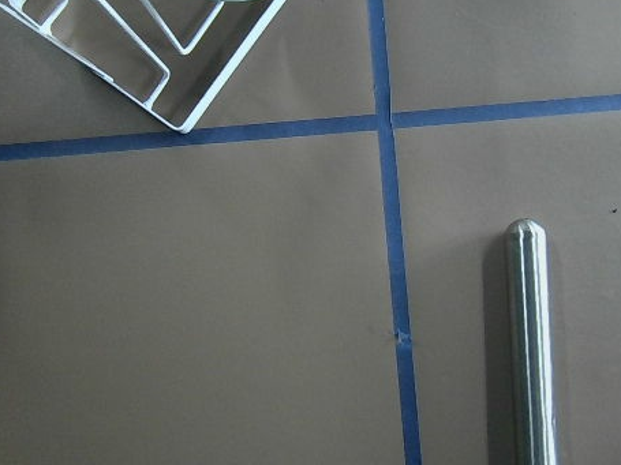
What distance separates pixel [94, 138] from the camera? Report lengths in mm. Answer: Its depth is about 393 mm.
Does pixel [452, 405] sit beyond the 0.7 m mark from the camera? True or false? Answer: False
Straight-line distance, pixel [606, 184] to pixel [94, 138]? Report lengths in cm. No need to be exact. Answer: Close to 31 cm.
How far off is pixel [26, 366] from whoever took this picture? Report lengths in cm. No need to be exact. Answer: I'd say 39 cm.
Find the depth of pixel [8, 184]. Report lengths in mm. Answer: I'd estimate 395 mm.
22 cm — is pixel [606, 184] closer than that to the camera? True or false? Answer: False
